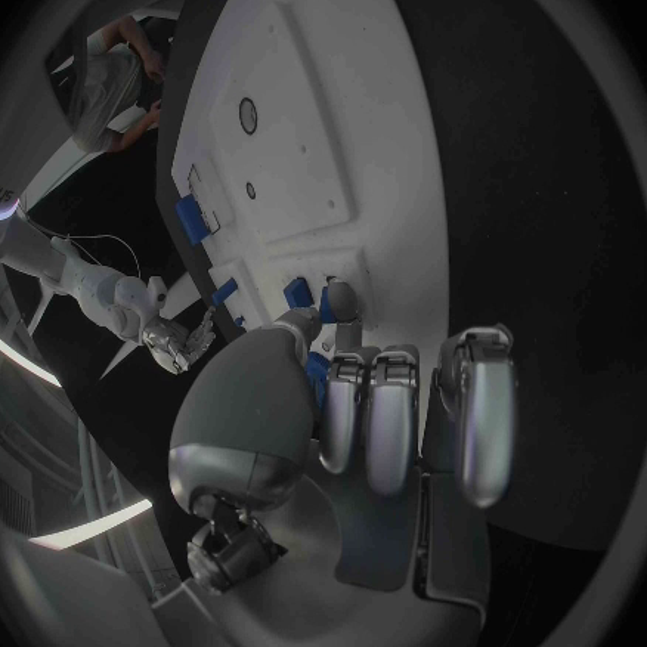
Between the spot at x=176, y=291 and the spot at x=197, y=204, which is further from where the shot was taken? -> spot at x=176, y=291
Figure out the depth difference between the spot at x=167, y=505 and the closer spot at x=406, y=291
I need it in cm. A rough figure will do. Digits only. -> 90
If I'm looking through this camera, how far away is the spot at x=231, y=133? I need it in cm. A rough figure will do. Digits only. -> 12
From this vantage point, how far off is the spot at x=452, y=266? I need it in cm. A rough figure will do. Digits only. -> 10
